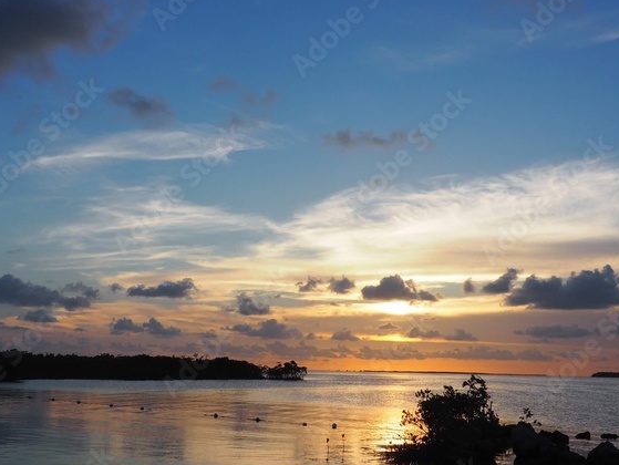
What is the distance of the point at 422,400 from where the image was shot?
180ft

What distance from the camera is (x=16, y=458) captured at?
44.3 meters

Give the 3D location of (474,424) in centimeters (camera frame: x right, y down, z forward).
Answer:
(1194, 1399, 5426)

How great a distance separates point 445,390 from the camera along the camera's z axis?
186 ft

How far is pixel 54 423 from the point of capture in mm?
69634

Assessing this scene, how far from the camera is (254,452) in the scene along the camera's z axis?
5242cm

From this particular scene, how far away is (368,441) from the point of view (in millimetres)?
63486

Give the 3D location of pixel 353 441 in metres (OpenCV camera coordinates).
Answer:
(3.71, 17.72, 62.87)

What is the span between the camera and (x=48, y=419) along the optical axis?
7448 cm

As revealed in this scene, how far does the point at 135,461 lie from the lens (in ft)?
150

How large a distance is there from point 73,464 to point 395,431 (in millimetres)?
39588

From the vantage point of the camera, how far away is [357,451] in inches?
2177

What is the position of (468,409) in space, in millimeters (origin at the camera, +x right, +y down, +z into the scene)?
(11497, 12816, 54055)

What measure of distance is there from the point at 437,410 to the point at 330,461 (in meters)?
8.76
